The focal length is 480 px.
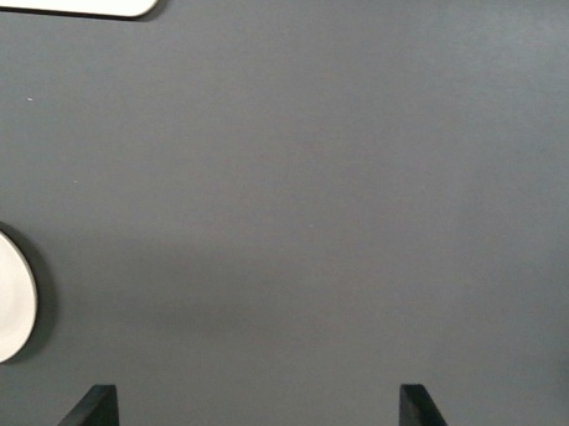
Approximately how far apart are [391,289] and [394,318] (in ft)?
0.12

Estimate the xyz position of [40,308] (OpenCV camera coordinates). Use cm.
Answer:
(-31.0, 12.2, 60.0)

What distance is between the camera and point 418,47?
483 millimetres

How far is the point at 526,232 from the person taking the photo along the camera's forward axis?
1.637ft

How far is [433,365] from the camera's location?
1.769 ft

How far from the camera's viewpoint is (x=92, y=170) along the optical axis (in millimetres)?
556

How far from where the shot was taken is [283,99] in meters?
0.51

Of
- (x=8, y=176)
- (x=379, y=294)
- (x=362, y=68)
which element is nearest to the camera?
(x=362, y=68)

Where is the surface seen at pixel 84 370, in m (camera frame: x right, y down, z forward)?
(-0.258, 0.204, 0.606)

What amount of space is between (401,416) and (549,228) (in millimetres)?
425

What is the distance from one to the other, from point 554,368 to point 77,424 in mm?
543

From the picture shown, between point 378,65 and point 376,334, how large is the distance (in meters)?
0.29

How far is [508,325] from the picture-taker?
1.702 feet

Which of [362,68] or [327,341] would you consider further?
[327,341]

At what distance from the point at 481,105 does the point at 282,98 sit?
20.2cm

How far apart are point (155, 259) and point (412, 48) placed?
1.194 feet

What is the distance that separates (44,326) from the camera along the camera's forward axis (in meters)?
0.60

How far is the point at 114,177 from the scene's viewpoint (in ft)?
1.82

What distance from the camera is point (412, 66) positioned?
1.598ft

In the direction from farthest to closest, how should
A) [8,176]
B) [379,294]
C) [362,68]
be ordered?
[8,176], [379,294], [362,68]

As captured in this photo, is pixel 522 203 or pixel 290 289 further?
pixel 290 289

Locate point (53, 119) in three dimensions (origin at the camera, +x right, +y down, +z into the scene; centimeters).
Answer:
(-26.5, -10.8, 55.2)

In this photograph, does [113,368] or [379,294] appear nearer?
[379,294]
